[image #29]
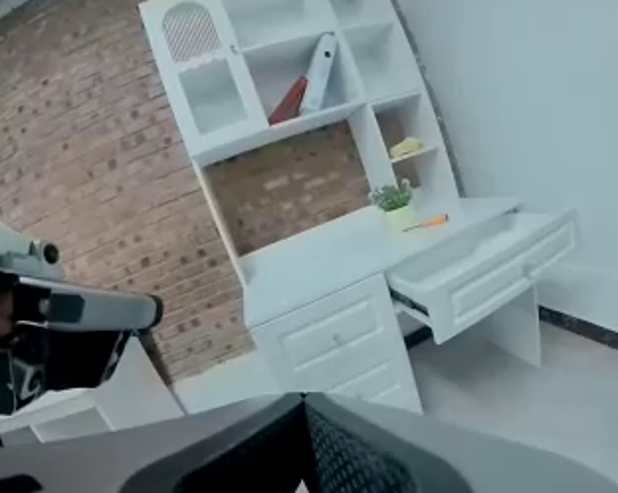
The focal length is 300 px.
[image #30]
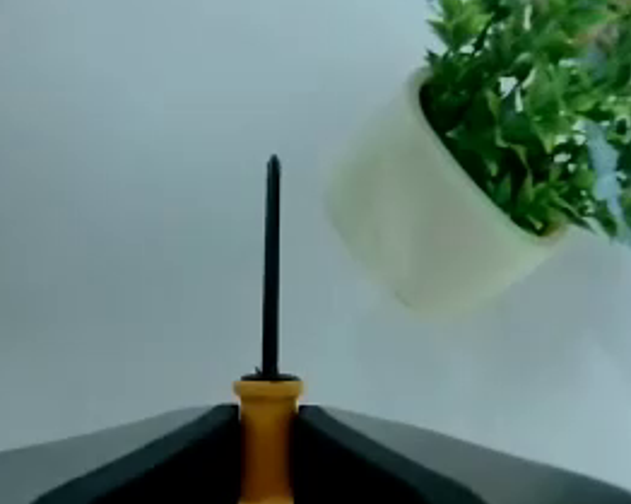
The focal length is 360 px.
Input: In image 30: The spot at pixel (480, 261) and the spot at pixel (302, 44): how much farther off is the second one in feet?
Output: 0.3 feet.
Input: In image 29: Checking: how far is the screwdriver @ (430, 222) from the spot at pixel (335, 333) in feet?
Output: 1.7 feet.
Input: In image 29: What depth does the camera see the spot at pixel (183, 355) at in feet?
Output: 4.5 feet.
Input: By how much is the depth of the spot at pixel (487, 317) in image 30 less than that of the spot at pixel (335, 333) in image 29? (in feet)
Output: 1.9 feet.
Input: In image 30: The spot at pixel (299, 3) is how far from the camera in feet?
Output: 0.9 feet.
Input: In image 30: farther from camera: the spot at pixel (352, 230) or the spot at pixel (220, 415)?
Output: The spot at pixel (352, 230).
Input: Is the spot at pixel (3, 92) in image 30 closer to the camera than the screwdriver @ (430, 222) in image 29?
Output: Yep.
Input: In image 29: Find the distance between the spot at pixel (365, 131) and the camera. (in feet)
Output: 4.0 feet.
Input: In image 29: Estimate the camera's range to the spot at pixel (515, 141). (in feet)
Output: 3.7 feet.
